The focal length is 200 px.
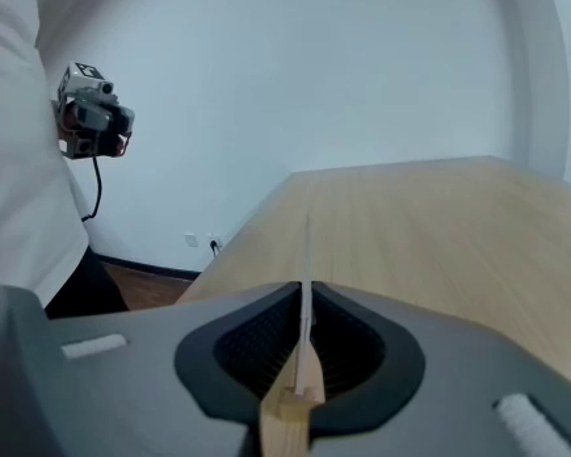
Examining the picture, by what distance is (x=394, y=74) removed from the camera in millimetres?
577

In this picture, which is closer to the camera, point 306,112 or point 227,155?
point 306,112

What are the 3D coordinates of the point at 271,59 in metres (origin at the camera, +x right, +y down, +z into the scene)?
(-0.078, -0.715, 0.661)

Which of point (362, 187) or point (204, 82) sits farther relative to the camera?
point (204, 82)

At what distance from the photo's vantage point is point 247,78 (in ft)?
2.374

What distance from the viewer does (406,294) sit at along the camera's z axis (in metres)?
0.221

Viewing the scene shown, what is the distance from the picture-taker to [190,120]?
88.0cm

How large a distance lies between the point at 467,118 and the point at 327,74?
670mm

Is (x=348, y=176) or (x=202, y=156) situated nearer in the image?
(x=348, y=176)

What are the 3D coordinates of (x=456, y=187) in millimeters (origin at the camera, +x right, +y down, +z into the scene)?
(474, -96, 430)

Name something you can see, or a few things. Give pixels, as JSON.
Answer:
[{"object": "card", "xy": [307, 285]}, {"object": "small wooden holder", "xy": [281, 436]}]

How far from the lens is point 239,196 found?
3.392 feet

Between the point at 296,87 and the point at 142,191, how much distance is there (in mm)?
1180

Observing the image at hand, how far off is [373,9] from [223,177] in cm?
106.2

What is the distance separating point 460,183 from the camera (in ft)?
1.462

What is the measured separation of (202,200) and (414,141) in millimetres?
1134

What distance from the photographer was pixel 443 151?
0.680 metres

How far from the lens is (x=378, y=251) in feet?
1.003
